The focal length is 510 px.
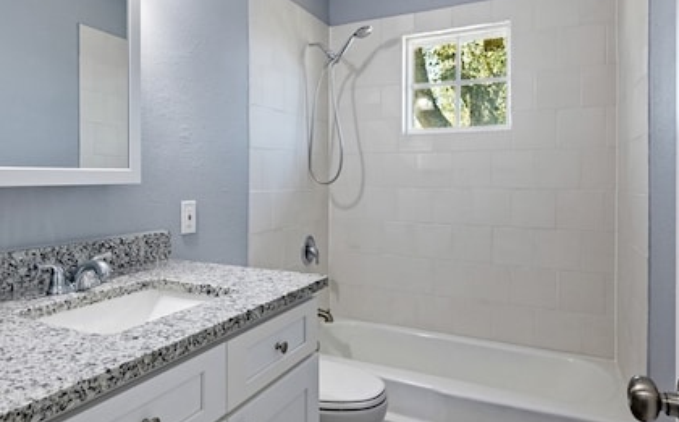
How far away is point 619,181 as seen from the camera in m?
2.44

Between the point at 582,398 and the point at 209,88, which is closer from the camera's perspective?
the point at 209,88

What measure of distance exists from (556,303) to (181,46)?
213cm

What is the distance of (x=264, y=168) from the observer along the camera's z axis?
238 centimetres

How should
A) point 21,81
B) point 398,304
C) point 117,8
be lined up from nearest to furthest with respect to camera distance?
1. point 21,81
2. point 117,8
3. point 398,304

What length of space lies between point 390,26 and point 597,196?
1376 mm

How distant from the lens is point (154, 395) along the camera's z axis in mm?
887

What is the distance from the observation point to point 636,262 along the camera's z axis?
6.67ft

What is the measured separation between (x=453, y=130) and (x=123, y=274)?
75.1 inches

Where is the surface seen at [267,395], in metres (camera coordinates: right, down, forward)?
(-0.18, 0.44, 1.24)

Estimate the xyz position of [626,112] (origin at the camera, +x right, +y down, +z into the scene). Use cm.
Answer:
(118, -41, 227)

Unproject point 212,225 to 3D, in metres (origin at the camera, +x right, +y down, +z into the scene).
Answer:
(-0.51, 0.06, 2.02)

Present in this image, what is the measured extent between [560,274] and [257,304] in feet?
6.32

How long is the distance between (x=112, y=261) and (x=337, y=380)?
0.99 meters

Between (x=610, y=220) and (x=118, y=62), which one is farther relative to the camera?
(x=610, y=220)

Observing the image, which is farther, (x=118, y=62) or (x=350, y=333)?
(x=350, y=333)

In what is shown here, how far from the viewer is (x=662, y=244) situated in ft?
5.26

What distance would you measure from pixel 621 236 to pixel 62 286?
2249 millimetres

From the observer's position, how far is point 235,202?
2.16m

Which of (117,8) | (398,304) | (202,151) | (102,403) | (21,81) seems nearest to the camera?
(102,403)

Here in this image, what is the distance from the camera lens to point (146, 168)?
1670 mm

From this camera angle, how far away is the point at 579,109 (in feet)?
8.40

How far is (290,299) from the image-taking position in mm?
1324
